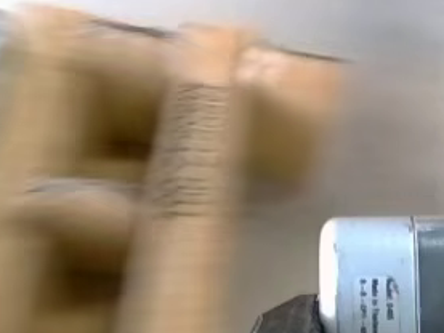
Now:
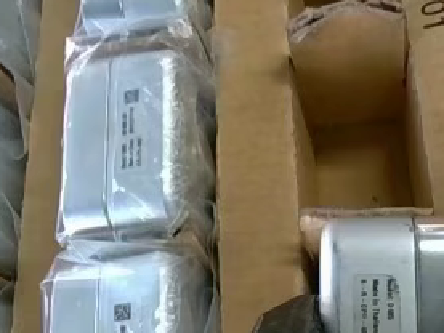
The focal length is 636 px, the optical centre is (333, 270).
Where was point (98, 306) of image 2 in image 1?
out of view
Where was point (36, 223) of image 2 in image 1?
out of view
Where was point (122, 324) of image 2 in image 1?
out of view
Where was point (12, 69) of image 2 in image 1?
out of view
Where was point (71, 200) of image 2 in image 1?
out of view
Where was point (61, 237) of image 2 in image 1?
out of view
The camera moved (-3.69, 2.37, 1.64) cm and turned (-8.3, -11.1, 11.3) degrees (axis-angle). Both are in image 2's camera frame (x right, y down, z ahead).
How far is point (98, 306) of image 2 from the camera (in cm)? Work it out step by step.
In image 1: out of view, so can't triangulate
Estimated depth ≈ 10.9 cm
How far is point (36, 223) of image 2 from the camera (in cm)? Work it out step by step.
In image 1: out of view, so can't triangulate
Estimated depth ≈ 13.2 cm
